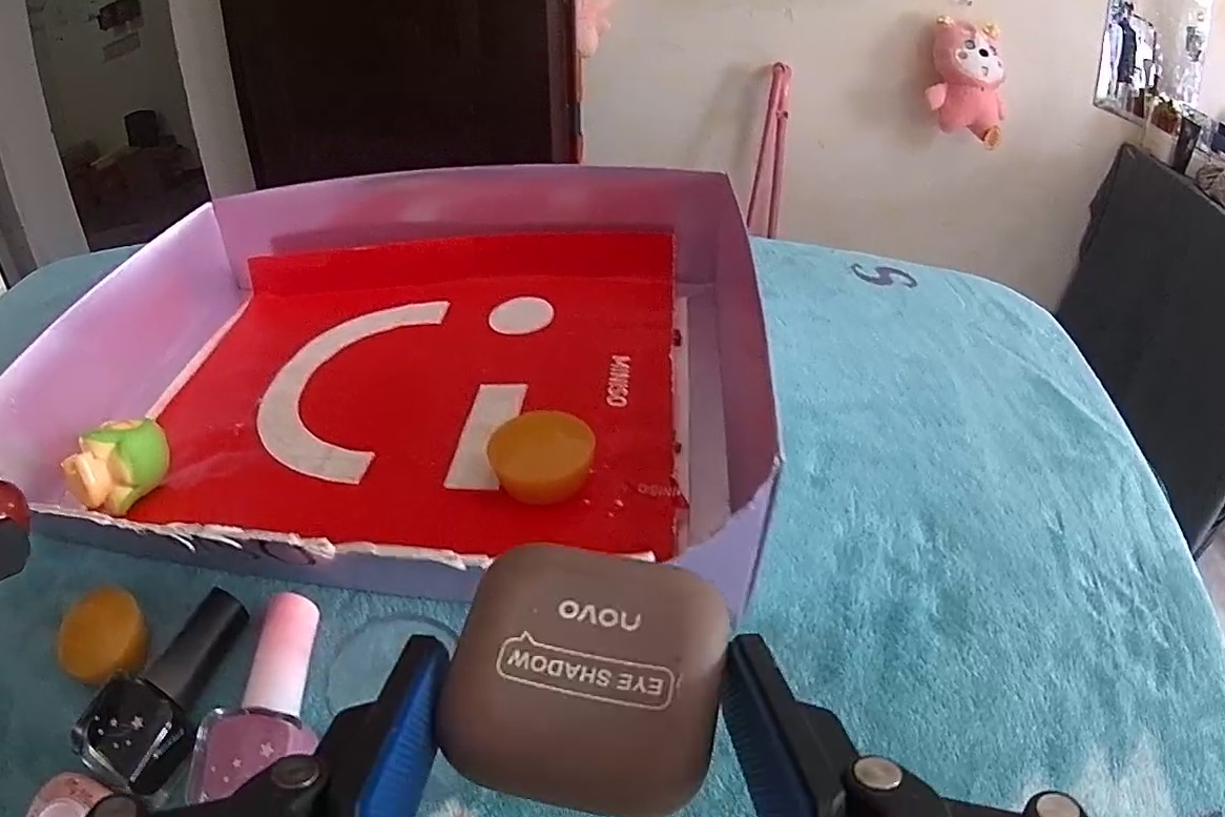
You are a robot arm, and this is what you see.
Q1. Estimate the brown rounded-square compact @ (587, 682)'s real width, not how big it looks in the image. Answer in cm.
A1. Approximately 4.6 cm.

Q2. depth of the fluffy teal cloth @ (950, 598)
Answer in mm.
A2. Approximately 188 mm.

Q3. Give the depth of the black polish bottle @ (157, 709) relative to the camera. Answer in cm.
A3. Approximately 14.8 cm.

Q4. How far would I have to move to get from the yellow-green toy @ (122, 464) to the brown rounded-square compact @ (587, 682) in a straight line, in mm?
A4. Approximately 208 mm.

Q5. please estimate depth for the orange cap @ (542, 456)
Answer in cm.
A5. Approximately 21.5 cm.

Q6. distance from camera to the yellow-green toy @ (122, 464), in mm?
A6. Approximately 202 mm.

